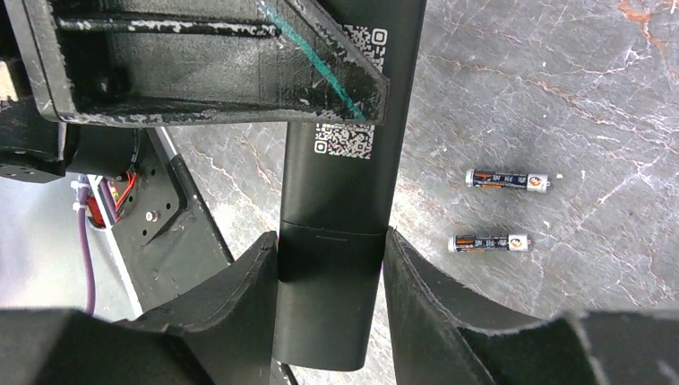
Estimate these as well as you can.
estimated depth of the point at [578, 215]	202 mm
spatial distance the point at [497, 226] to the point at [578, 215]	40 mm
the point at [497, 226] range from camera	220 mm
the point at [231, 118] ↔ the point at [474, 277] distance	174 mm
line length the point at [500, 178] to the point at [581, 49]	80 mm
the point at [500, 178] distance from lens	213 mm
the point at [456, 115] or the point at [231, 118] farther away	the point at [456, 115]
